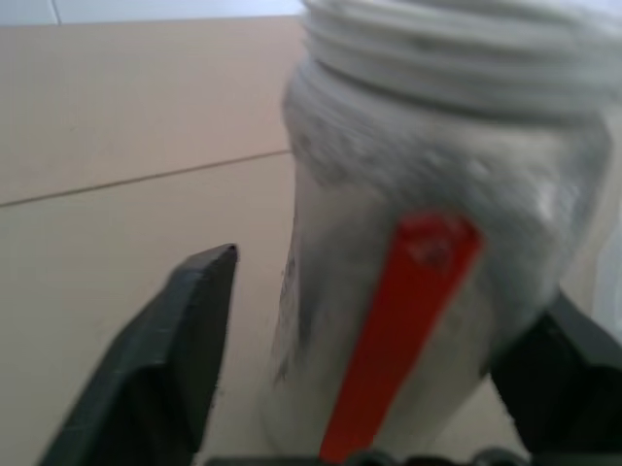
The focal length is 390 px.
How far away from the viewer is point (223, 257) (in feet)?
0.286

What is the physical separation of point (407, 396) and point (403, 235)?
34mm

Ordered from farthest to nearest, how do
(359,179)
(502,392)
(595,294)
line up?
(595,294), (502,392), (359,179)

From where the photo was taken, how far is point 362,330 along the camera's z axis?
0.202ft

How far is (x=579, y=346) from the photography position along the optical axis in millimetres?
62

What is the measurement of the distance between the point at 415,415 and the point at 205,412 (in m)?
0.040

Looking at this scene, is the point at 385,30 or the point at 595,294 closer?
the point at 385,30

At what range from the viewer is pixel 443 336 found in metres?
0.062

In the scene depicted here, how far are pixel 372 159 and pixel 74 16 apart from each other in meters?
0.574

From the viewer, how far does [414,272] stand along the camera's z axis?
0.055m

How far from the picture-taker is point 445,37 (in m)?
0.055

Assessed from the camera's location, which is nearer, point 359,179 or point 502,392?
point 359,179

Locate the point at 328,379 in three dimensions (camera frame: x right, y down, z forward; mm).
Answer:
(3, 27, 70)

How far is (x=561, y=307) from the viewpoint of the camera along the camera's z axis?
70 millimetres

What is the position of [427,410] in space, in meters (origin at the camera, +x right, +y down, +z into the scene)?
(0.022, 0.034, 0.072)

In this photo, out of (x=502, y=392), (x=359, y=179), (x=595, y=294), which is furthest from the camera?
(x=595, y=294)

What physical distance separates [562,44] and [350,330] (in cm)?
5.3

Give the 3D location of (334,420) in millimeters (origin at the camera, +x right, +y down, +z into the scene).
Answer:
(5, 37, 75)

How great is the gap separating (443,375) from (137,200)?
0.169 metres

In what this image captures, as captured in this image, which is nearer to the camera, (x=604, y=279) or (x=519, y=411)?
(x=519, y=411)

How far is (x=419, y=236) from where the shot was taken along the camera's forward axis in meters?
0.052

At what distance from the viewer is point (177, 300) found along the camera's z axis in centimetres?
6.8

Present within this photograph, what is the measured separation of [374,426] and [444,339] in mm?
25
